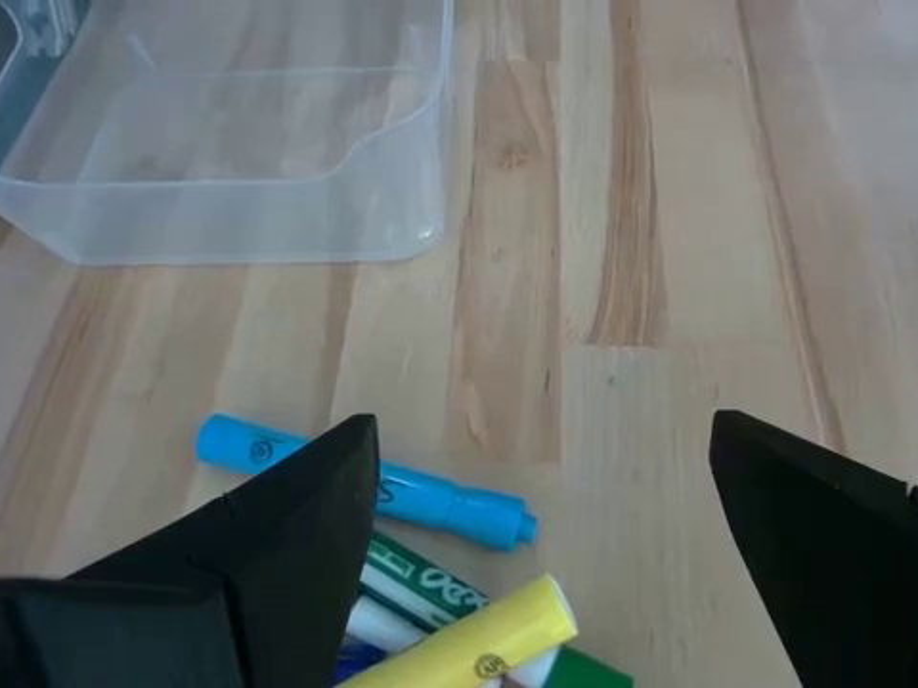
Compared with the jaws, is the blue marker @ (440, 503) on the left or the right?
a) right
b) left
b)
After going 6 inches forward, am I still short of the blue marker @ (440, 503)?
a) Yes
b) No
b)
